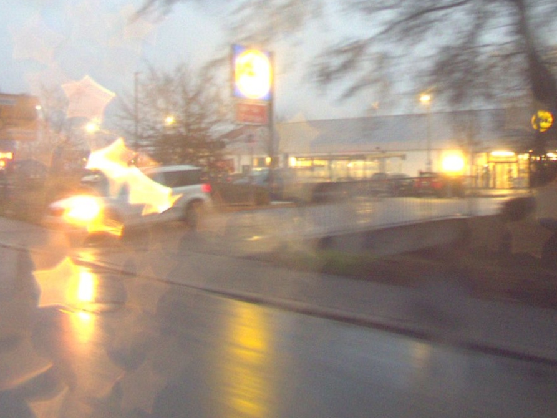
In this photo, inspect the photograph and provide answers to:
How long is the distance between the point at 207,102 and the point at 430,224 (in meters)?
17.6

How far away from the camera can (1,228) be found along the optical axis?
1910 cm

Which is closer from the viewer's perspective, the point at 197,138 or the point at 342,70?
the point at 342,70

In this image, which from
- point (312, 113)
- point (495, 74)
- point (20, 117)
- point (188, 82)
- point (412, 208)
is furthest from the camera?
point (188, 82)

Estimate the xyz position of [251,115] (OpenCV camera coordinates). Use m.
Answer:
(-1.03, -3.52, 24.00)

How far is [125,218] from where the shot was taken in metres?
15.3

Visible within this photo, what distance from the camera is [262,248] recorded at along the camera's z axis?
1278 centimetres

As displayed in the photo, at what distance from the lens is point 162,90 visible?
27783 millimetres

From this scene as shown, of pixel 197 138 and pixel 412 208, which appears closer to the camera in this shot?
pixel 412 208

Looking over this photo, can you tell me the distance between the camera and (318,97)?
1276 centimetres

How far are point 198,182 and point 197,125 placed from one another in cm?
1057

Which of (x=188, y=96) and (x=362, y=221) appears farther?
(x=188, y=96)

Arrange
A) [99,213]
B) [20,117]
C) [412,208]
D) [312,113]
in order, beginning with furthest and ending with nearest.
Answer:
[20,117] > [99,213] > [412,208] > [312,113]

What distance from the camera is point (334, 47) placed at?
12.3 meters

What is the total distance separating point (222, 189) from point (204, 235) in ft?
33.0

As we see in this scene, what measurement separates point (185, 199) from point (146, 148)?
1078cm

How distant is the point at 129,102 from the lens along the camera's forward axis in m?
27.1

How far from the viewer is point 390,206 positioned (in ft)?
43.7

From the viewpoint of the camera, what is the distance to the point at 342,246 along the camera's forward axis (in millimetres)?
12477

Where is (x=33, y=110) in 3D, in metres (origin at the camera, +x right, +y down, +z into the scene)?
(-8.28, -3.29, 21.83)

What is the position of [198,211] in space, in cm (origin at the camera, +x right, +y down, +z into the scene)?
(-212, 3, 1679)

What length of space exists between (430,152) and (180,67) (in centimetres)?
3240

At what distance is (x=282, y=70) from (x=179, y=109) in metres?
14.5
